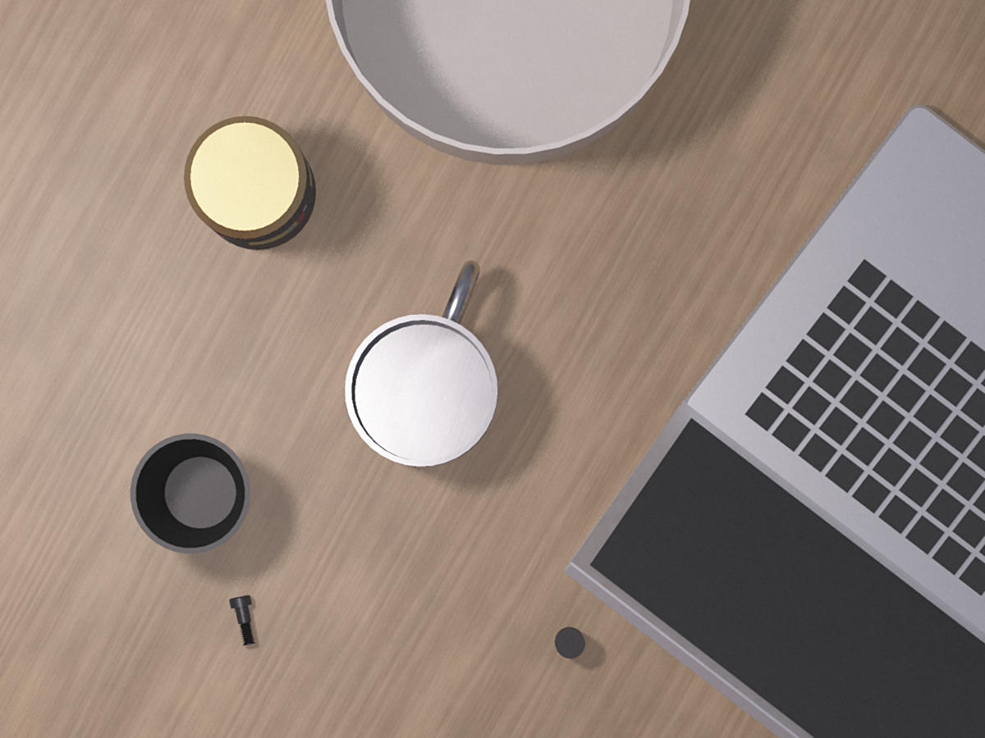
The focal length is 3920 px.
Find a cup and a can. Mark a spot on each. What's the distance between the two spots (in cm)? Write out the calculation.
Cup: pixel (190, 493), depth ≈ 222.0 cm
Can: pixel (249, 183), depth ≈ 210.6 cm
Difference across the image ≈ 17.5 cm
Depth difference = 222.0 - 210.6 = 11.4 cm
Straight-line distance = √(difference across the image² + depth difference²) = √(17.5² + 11.4²) = 20.9 cm
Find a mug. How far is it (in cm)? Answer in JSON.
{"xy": [423, 384], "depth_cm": 222.1}
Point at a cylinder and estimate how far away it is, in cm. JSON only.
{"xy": [570, 642], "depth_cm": 219.6}
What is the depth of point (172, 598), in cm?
222.3
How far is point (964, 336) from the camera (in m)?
2.21
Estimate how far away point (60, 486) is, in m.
2.22
